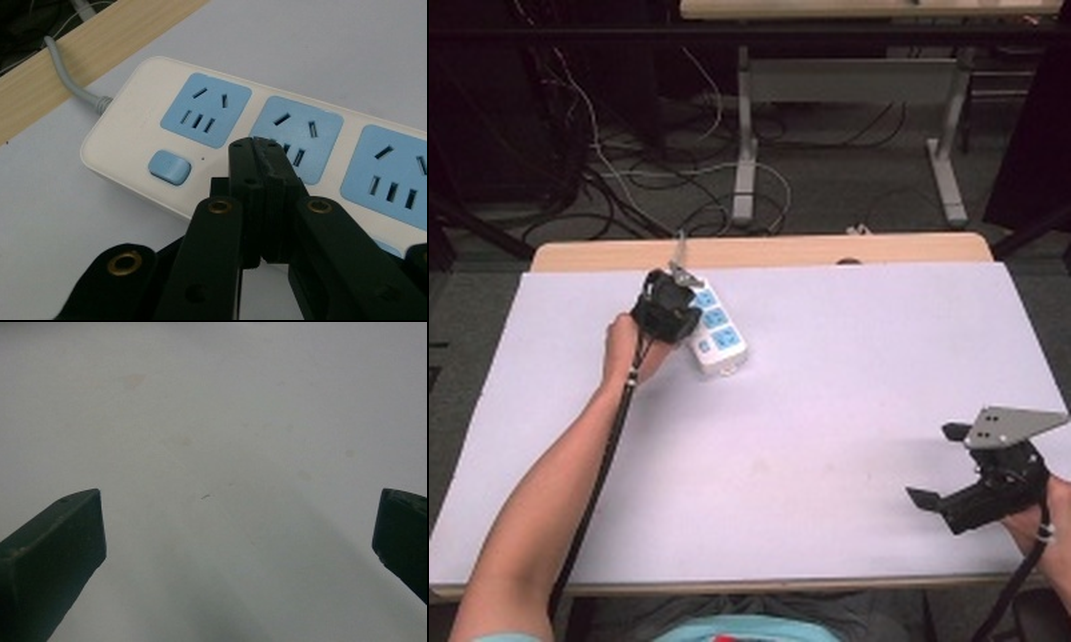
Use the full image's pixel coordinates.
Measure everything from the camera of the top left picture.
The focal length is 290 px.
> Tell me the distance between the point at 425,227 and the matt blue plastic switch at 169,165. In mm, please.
98mm
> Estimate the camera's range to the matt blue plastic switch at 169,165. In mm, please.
125mm
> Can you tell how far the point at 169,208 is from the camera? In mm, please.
120mm
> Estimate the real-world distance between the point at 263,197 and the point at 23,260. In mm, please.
143mm
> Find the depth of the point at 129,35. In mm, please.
249mm
